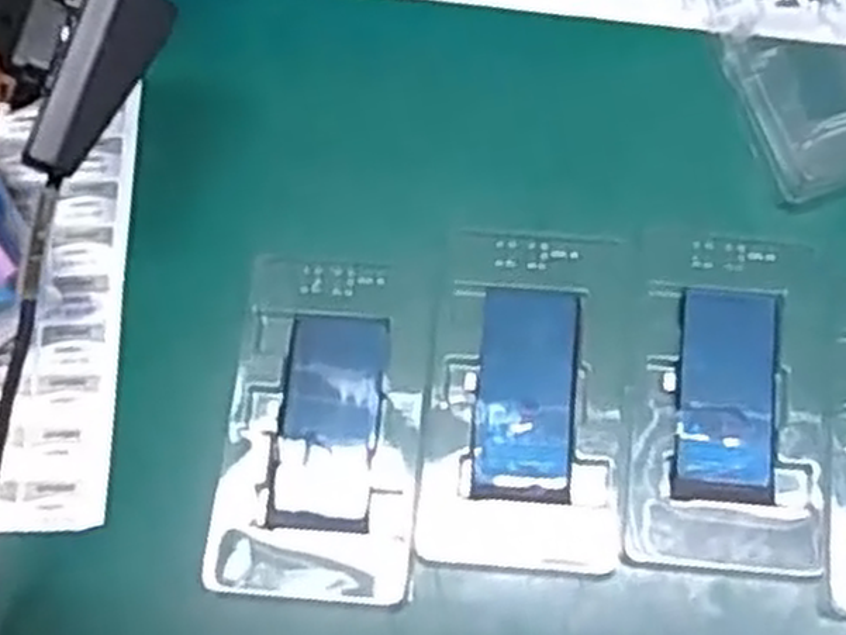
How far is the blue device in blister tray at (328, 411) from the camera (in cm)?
40.1
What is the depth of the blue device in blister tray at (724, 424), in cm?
40.6
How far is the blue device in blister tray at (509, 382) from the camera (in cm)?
40.7
